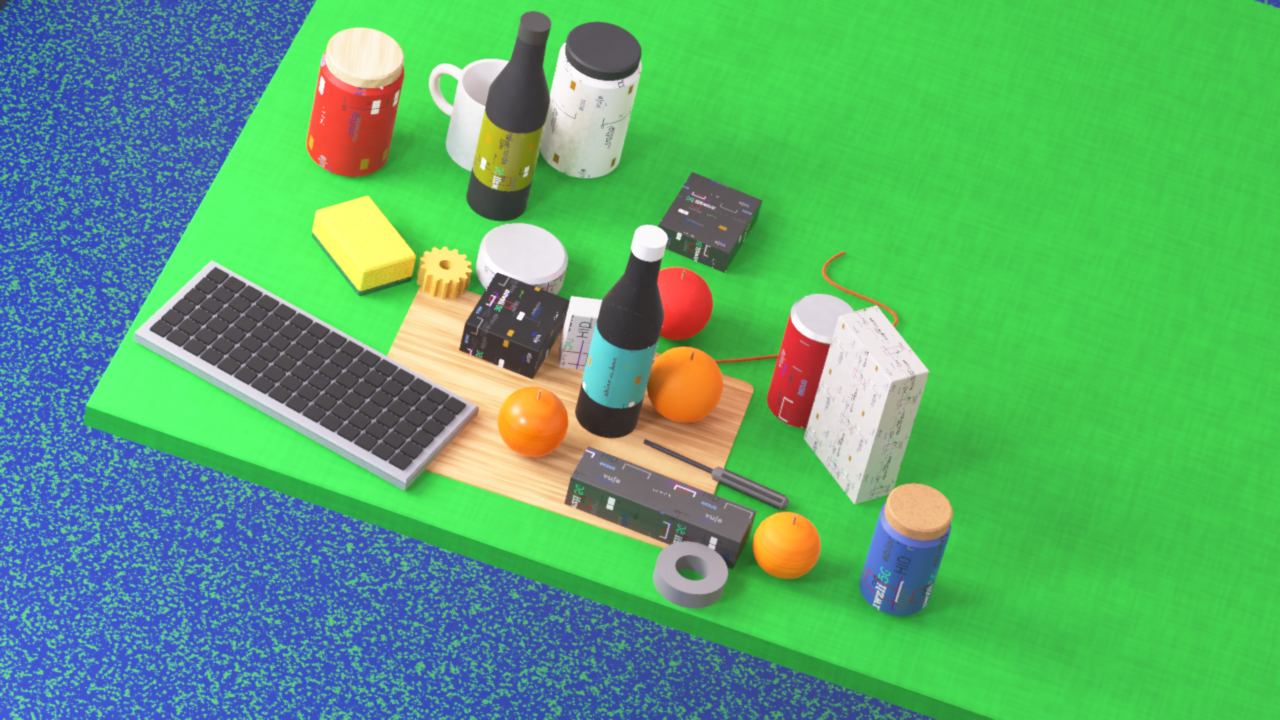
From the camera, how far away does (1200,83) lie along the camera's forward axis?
5.411 metres

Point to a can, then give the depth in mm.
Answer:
[523,256], 4974 mm

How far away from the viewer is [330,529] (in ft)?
19.141

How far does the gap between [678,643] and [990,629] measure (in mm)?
1068

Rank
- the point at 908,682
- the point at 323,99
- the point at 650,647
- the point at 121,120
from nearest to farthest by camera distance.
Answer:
1. the point at 908,682
2. the point at 323,99
3. the point at 650,647
4. the point at 121,120

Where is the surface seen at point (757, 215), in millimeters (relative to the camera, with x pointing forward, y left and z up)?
(5117, -116, 142)

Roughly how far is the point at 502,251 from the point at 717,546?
40.5 centimetres

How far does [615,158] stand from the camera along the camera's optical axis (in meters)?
5.122

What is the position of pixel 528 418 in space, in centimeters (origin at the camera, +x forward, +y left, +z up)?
(478.5, 10.3, -5.4)

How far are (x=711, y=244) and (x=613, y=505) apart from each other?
383mm

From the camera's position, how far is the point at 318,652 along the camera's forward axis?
224.23 inches

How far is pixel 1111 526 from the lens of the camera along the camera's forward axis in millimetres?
4905

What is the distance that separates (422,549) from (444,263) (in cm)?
92.1

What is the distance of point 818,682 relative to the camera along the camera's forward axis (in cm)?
580.1

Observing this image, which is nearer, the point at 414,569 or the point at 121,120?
the point at 414,569

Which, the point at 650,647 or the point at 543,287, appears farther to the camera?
the point at 650,647

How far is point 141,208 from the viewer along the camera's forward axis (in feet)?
20.207

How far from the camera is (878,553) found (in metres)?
4.727
